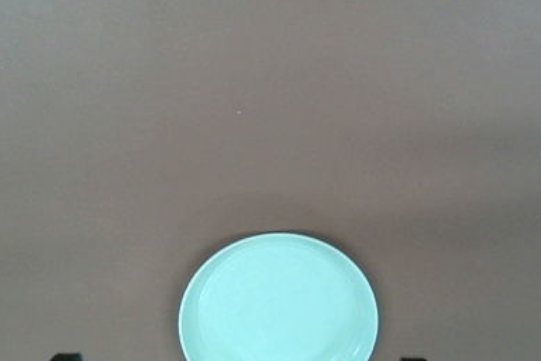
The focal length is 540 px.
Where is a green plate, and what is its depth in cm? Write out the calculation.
Pixel: (280, 321)
Edge pixels: (178, 322), (379, 322)
Span in the image = 379 − 178 = 201 px
Actual span ≈ 20.0 cm
Distance from the camera = focal length × actual span / span in the image = 540 × 20.0 / 201 = 53.7 cm
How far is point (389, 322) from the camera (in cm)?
56.7
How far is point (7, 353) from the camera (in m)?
0.563
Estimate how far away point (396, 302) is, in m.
0.562
